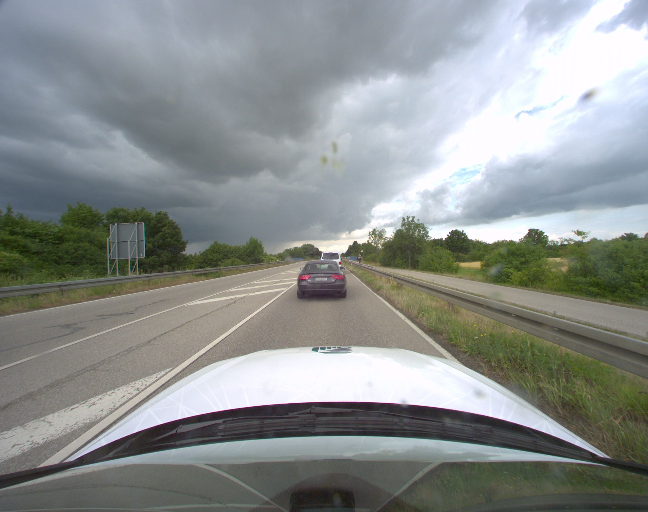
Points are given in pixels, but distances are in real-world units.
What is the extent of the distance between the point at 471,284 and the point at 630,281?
5324 mm

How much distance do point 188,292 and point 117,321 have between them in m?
5.14

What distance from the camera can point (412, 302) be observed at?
665 centimetres

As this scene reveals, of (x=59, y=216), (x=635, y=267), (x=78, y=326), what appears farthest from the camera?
(x=59, y=216)

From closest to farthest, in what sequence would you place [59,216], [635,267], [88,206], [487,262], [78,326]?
[78,326] → [635,267] → [487,262] → [59,216] → [88,206]

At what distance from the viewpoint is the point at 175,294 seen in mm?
10583

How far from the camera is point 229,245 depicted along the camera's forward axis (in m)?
39.7

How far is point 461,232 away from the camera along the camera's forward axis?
6489 centimetres

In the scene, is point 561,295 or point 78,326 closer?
point 78,326

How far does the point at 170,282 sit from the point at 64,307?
6.46 m

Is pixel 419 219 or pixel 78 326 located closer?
pixel 78 326

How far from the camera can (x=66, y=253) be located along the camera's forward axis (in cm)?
1816

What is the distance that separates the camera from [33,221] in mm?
20845

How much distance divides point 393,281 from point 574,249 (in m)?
7.71

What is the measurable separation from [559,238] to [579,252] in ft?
3.90

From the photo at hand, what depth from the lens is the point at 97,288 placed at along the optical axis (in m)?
10.3

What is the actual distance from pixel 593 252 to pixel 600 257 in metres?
1.06

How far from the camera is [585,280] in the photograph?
344 inches

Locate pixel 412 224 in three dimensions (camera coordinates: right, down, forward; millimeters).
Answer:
(9551, -3342, 27552)

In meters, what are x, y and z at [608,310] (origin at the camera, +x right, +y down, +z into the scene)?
(7.46, 1.47, 6.47)

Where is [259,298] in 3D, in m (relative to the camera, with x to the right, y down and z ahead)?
(-2.63, 1.63, 9.21)

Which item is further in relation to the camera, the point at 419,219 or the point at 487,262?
the point at 419,219

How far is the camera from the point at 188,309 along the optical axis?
7.32 m
